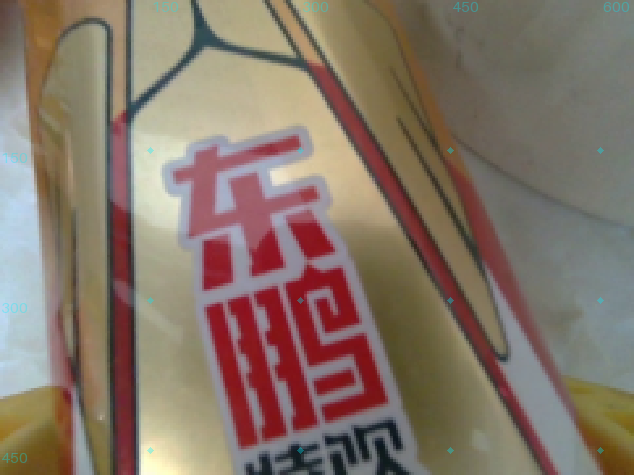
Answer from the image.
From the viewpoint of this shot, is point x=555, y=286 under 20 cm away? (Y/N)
Y.
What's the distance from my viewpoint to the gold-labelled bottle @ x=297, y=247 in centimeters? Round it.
4
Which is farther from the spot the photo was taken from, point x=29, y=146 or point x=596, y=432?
point x=29, y=146
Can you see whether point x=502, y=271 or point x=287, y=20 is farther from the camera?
point x=502, y=271
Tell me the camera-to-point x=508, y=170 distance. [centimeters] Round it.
11
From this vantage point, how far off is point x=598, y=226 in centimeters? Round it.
11
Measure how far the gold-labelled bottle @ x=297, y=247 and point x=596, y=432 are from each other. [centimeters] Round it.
6
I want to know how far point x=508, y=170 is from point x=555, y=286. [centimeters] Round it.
3
